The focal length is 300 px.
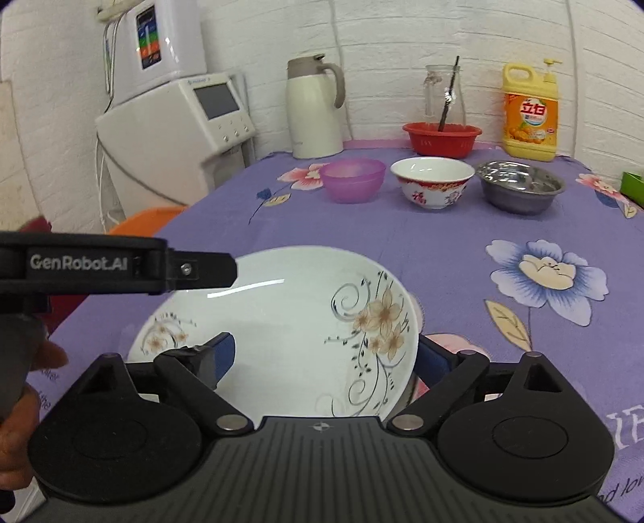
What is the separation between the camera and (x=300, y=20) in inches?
23.59

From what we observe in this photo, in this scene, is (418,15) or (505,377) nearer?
(505,377)

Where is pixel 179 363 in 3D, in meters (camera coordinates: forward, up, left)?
(0.079, -0.030, 0.043)

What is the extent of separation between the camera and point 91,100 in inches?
26.13

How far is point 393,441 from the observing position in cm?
5.0

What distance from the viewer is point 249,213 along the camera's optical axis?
1.424 ft

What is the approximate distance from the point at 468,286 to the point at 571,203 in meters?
0.304

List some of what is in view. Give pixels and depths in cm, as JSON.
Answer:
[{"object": "white plate", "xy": [281, 322], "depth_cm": 16.1}]

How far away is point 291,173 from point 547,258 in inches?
18.64

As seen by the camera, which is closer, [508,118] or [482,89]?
[508,118]

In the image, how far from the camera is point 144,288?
0.310ft

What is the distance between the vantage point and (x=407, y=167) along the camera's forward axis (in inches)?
15.70

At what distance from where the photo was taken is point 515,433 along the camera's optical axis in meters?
0.045

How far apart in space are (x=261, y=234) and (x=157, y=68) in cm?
59.4

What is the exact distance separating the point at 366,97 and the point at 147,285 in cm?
75.6

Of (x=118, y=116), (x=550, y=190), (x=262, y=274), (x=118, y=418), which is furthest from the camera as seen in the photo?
(x=118, y=116)

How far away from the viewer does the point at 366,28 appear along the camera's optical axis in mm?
580

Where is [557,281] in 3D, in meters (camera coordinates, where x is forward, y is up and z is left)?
(0.218, -0.018, -0.220)
